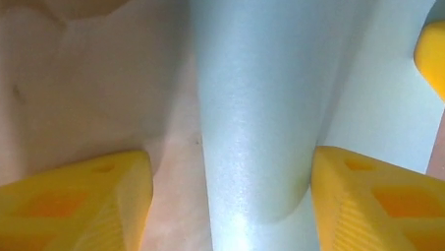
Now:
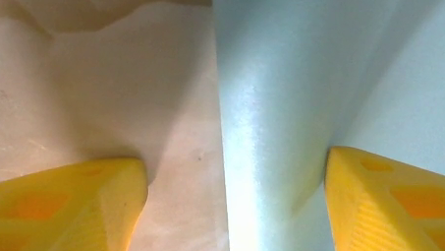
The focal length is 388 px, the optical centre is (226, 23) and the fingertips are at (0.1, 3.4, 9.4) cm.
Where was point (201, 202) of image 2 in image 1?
[201, 190]
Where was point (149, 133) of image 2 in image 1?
[151, 122]
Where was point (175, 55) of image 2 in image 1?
[172, 39]
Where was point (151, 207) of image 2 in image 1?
[157, 201]
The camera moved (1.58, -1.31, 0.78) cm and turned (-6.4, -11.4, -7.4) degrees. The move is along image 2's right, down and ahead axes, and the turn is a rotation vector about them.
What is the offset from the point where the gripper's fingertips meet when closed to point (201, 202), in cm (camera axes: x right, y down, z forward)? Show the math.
In image 1: (201, 190)
Lens distortion: small
With the camera's turn undone = (201, 190) rotated by (6.4, 11.4, 7.4) degrees = (260, 142)
Parallax in y = 142 - 202 = -60 px
Pixels from centre = 142 - 23 = 119 px
Depth = (focal length · move down - pixels from centre · move ahead) / parallax = (388 · (-1.31) - 119 · 0.78) / (-60) = (-508.28 - 92.82) / (-60) = -601.1 / (-60) = 10.0 cm
Right of the camera = (x - centre x) · depth / focal length = (201 - 226) · 10.0 / 388 = -0.6 cm
Down from the camera = (y - centre y) · depth / focal length = (202 - 23) · 10.0 / 388 = 4.6 cm
From the fingertips = (right, down, depth) - fingertips = (-0.6, 4.6, 10.0) - (0.1, 3.4, 9.4) = (-0.7, 1.2, 0.6) cm
Between the fingers? maybe
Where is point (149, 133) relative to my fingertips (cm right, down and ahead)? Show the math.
In image 1: (151, 122)
Lens distortion: small
With the camera's turn undone = (151, 122) rotated by (6.4, 11.4, 7.4) degrees = (221, 70)
Parallax in x = 221 - 149 = 72 px
Pixels from centre = 221 - 226 = -5 px
Depth = (focal length · move right - pixels from centre · move ahead) / parallax = (388 · 1.58 - (-5) · 0.78) / 72 = (613.04 - (-3.9)) / 72 = 616.94 / 72 = 8.6 cm
Right of the camera = (x - centre x) · depth / focal length = (149 - 226) · 8.6 / 388 = -1.7 cm
Down from the camera = (y - centre y) · depth / focal length = (133 - 23) · 8.6 / 388 = 2.4 cm
From the fingertips = (right, down, depth) - fingertips = (-1.7, 2.4, 8.6) - (0.1, 3.4, 9.4) = (-1.8, -1.0, -0.8) cm
Between the fingers? maybe
